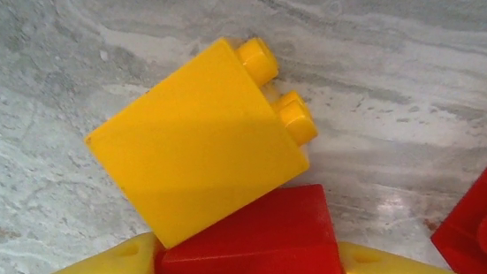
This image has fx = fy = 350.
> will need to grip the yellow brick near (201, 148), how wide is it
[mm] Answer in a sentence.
The real width of the yellow brick near (201, 148) is roughly 38 mm.
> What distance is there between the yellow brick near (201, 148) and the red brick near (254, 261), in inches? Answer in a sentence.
Taking depth into account, the yellow brick near (201, 148) and the red brick near (254, 261) are 1.0 in apart.
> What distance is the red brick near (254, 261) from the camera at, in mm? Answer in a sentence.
In camera coordinates, the red brick near (254, 261) has a depth of 73 mm.
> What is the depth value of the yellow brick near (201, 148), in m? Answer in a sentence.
Relative to the camera, the yellow brick near (201, 148) sits at a depth of 0.070 m.
